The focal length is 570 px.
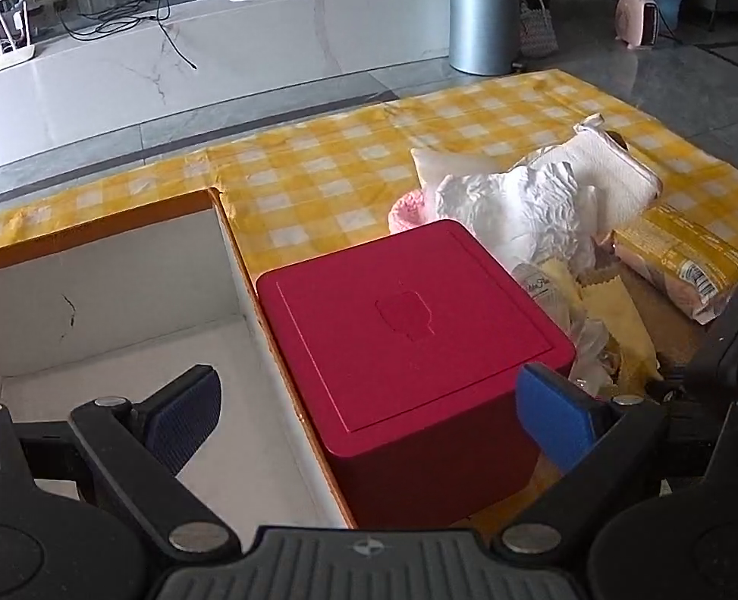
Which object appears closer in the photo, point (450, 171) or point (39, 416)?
point (39, 416)

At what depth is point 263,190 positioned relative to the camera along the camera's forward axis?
21.27 inches

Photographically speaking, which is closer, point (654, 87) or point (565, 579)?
point (565, 579)

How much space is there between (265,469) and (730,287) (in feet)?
1.047

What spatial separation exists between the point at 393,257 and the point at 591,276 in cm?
16.6

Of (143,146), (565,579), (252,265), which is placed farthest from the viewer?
(143,146)

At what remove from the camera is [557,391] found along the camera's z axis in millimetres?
120

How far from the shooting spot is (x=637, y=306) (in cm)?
35.8

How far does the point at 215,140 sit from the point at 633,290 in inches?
52.69

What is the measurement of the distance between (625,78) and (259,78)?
4.061ft

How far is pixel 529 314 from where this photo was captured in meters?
0.251

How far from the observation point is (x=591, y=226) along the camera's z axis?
402mm

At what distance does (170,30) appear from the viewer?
1449 millimetres

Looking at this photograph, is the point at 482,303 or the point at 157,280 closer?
the point at 482,303

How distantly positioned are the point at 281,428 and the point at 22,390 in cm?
20.1

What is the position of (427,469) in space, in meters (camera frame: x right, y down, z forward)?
(0.025, 0.073, 0.236)

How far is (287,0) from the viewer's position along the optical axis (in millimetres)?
1535

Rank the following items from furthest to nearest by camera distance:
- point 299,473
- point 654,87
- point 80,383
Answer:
point 654,87 > point 80,383 > point 299,473

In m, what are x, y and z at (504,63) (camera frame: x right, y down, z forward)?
(0.453, -0.774, 1.722)

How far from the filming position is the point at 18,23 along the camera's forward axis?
1.376 m

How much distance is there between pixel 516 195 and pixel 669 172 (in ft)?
0.846

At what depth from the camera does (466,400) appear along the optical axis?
8.70 inches

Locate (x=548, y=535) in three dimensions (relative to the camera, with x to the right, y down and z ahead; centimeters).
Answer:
(2.2, 3.0, 6.4)
